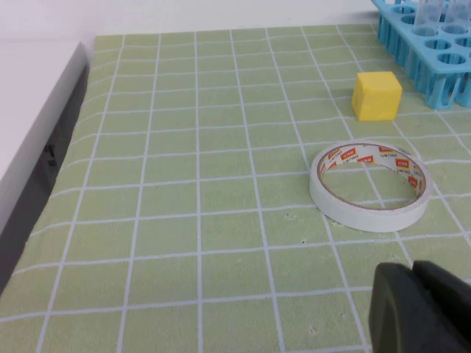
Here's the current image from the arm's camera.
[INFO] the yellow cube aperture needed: 4.9 centimeters
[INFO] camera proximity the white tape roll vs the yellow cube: the white tape roll
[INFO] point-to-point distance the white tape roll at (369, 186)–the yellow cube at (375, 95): 10.9 centimeters
